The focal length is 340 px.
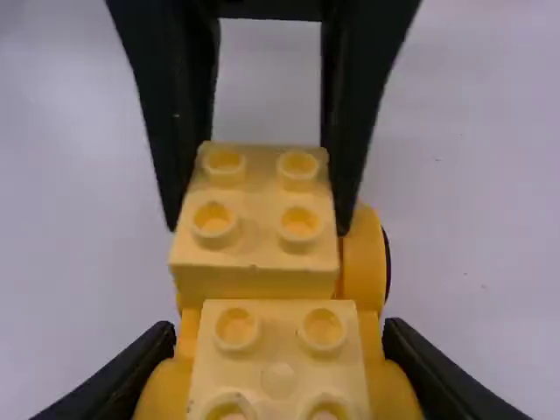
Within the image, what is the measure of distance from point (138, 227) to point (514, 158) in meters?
0.173

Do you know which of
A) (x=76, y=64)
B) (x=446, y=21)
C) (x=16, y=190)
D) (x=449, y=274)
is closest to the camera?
(x=449, y=274)

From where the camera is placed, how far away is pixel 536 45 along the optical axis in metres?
0.240

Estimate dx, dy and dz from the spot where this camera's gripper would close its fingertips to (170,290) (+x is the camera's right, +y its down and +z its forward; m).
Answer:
(-0.039, -0.008, 0.023)

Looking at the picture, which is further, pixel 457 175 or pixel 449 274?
pixel 457 175

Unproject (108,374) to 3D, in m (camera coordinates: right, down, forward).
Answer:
(-0.033, 0.030, 0.064)

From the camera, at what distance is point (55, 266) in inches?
4.85

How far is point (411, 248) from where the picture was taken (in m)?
0.130

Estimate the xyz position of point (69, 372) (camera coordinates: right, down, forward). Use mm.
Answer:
(-63, 47, 101)

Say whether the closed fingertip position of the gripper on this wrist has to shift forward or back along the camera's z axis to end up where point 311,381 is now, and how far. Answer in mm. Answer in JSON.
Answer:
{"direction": "back", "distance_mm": 34}

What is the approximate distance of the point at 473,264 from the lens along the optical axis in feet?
0.411

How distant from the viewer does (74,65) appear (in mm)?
217

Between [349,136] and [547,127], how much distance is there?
168mm

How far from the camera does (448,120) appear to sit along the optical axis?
182 mm

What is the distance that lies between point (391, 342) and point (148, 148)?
138mm

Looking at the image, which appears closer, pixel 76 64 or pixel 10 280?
pixel 10 280

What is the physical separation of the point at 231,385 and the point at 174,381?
1.4 cm

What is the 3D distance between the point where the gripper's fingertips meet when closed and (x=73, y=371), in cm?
6.4

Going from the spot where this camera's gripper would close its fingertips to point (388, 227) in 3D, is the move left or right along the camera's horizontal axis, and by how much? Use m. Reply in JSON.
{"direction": "right", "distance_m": 0.042}

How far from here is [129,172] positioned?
0.154 m

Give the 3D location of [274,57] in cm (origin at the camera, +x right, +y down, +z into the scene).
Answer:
(-0.4, -10.3, 22.5)

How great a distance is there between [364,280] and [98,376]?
61mm

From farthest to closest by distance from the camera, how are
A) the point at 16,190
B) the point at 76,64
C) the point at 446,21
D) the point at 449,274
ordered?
the point at 446,21 → the point at 76,64 → the point at 16,190 → the point at 449,274

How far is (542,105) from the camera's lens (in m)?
0.192

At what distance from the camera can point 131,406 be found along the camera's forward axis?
6.5 cm

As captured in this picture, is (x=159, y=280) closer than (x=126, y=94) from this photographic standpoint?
Yes

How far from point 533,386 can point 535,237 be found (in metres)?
0.059
